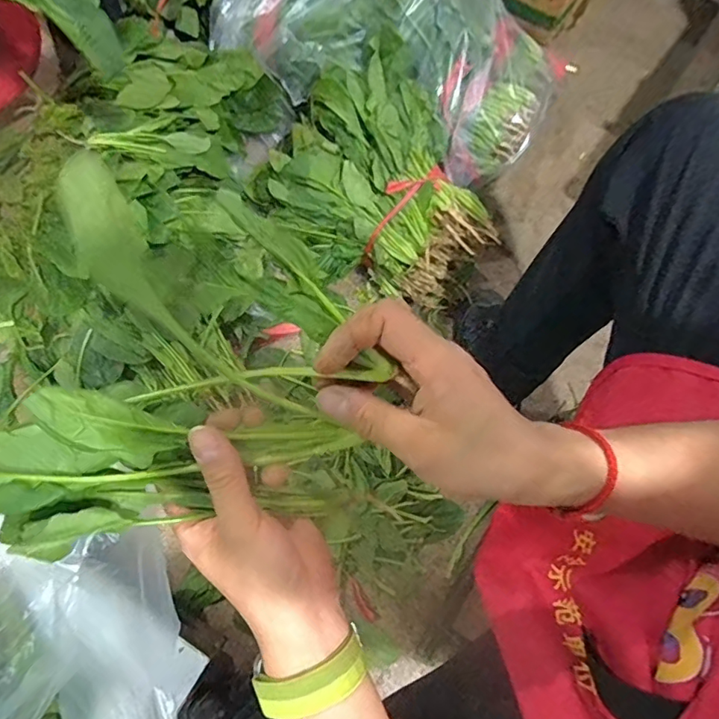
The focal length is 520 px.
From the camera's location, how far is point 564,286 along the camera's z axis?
0.68 metres

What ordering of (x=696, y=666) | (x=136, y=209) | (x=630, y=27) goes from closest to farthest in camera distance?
(x=696, y=666), (x=136, y=209), (x=630, y=27)

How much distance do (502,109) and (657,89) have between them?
558 mm

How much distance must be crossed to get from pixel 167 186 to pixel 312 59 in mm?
340

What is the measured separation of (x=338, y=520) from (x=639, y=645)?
47.8 centimetres

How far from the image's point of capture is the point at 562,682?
39.4 cm

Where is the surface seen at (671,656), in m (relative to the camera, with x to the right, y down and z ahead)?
(0.222, 0.215, 0.378)

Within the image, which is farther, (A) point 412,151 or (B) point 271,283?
(B) point 271,283

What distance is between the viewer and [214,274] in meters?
0.92

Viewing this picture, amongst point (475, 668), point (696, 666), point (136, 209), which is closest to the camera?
point (696, 666)

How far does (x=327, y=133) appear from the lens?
0.88 meters

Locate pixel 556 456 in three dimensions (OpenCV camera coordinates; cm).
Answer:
(10.4, 5.4, 28.7)

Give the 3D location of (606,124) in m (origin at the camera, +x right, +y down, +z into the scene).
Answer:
(0.500, -0.474, 1.186)

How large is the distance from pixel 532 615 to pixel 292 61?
3.092 ft

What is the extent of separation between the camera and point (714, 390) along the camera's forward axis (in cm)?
48.9

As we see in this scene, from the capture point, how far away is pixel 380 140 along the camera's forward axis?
0.84 m

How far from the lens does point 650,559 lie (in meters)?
0.43

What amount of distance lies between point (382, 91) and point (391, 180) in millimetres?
135

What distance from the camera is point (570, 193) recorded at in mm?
1081

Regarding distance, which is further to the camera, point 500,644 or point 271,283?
point 271,283

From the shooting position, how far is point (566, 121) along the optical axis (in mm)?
1156

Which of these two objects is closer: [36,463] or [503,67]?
[36,463]

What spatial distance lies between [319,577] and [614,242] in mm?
475
